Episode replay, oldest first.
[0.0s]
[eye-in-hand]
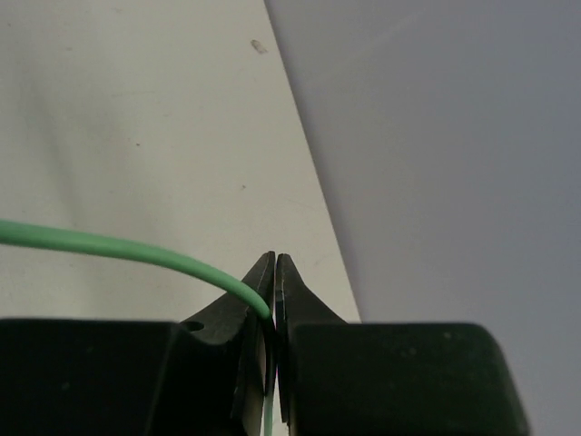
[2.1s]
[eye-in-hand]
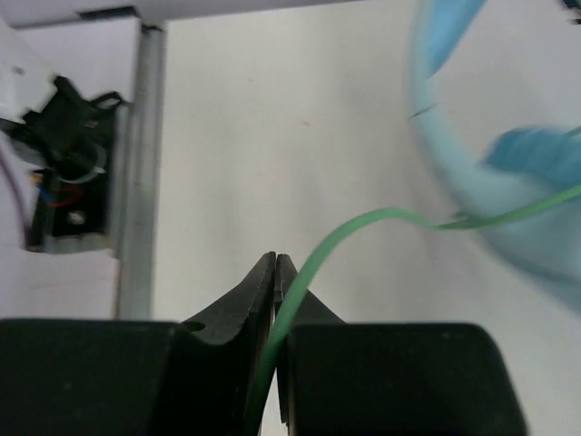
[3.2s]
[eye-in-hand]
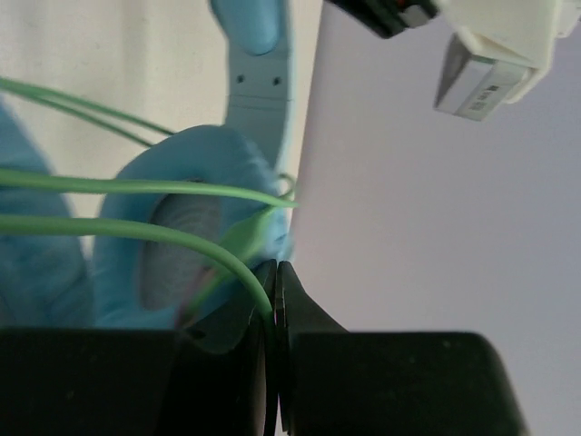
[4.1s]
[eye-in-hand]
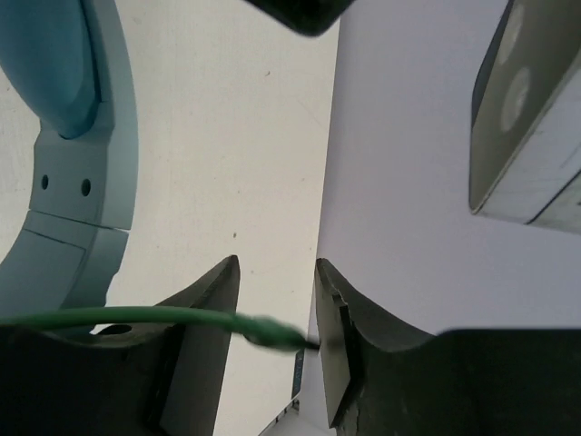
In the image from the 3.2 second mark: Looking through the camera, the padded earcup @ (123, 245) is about 6.1 in away.
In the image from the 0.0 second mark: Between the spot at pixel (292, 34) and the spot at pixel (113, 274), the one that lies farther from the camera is the spot at pixel (292, 34).
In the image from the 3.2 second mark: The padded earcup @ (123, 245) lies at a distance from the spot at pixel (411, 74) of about 20.7 in.
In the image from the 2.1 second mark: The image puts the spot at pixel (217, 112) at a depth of 19.3 in.
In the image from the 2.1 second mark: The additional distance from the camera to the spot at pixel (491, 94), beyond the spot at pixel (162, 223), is 4.1 in.
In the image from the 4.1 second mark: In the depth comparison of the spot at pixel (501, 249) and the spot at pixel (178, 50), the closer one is the spot at pixel (178, 50).
